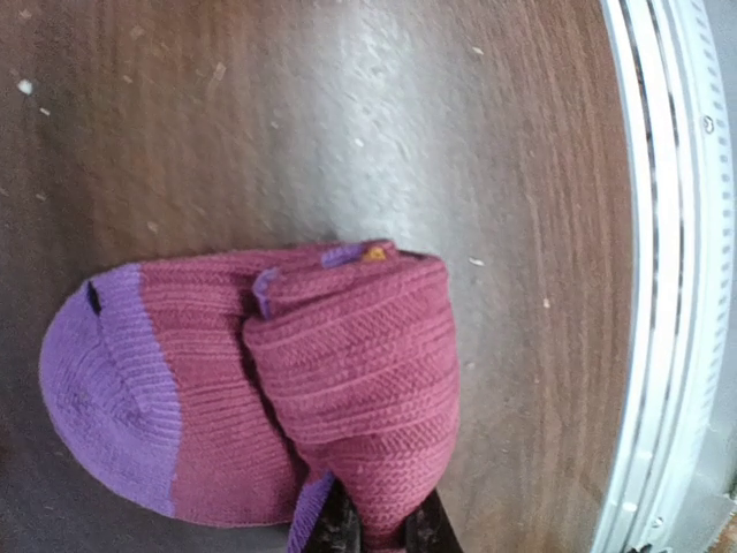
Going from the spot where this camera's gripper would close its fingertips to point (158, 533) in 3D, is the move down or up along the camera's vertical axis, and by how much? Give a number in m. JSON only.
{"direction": "down", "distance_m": 0.021}

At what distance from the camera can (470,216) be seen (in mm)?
107

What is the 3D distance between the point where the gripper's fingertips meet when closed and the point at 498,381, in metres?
0.05

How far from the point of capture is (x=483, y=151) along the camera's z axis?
0.345ft

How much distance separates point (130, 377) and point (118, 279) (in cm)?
2.2

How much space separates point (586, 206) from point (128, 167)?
0.14 meters

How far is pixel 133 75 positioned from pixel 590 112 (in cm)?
14.6

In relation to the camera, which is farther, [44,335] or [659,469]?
[659,469]

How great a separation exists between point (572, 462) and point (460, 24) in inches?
6.99

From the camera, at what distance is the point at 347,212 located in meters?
0.09

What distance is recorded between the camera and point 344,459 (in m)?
0.07

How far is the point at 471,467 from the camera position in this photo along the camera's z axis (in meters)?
0.12

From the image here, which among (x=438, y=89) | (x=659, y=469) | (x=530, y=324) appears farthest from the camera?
(x=659, y=469)

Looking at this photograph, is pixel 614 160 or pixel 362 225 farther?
pixel 614 160

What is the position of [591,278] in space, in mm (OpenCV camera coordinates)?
(80, -4, 131)

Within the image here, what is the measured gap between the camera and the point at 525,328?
12.2cm

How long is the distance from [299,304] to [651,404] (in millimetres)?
198

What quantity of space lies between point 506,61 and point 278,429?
123 millimetres

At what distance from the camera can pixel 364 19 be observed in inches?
3.40

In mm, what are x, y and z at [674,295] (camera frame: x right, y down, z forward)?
(150, 4, 158)

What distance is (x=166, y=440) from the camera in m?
0.08

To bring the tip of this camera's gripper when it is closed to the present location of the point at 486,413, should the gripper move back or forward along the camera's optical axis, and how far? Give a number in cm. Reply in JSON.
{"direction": "forward", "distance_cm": 2.9}

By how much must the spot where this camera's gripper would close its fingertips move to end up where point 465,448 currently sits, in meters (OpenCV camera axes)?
(0.028, 0.001, 0.028)

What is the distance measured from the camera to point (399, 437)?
0.218ft

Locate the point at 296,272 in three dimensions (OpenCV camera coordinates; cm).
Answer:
(-1.5, -0.3, 7.2)

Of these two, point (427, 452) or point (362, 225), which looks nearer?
point (427, 452)

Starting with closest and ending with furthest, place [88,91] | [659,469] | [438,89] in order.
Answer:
[88,91]
[438,89]
[659,469]
